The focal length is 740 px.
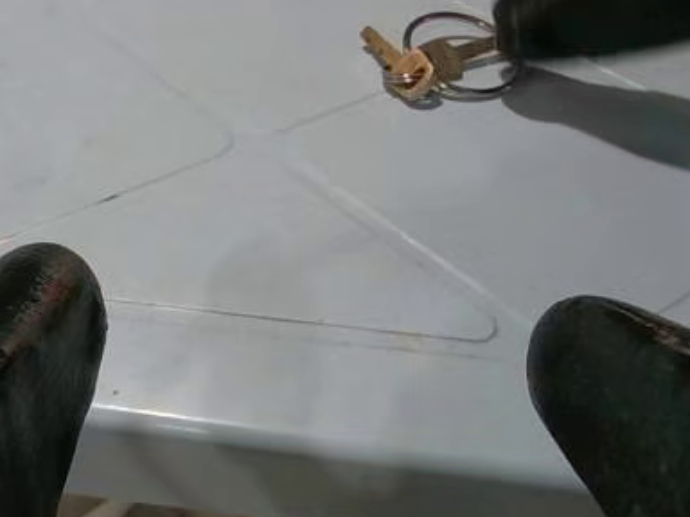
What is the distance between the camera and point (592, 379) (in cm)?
9.3

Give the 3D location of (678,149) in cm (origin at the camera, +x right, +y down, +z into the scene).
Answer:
(9.8, -3.2, 22.7)

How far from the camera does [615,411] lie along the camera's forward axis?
0.288ft

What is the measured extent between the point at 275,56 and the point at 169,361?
130 millimetres

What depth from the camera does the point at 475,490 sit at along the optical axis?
0.157m

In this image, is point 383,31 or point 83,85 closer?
point 83,85

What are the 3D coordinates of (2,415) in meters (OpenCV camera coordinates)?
(-0.032, 0.015, 0.065)

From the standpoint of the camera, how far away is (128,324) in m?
0.172

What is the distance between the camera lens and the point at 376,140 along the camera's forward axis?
0.735ft

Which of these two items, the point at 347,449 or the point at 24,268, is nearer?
the point at 24,268

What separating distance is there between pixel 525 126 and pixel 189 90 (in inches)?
4.26

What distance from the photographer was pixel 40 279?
0.280 feet

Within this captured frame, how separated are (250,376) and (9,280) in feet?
0.283

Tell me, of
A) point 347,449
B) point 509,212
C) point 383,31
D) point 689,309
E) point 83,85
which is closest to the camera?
point 347,449

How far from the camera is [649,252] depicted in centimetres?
19.7

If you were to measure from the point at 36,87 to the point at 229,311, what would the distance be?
0.118 m

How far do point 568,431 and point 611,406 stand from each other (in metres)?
0.011

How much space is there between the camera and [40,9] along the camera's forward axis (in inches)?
10.63

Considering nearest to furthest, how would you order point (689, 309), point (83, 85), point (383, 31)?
point (689, 309), point (83, 85), point (383, 31)

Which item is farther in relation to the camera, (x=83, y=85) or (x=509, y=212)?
(x=83, y=85)

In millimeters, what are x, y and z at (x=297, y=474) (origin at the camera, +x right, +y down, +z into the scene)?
(-11, 47, 159)

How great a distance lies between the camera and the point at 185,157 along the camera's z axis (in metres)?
0.215

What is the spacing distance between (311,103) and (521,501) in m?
0.138
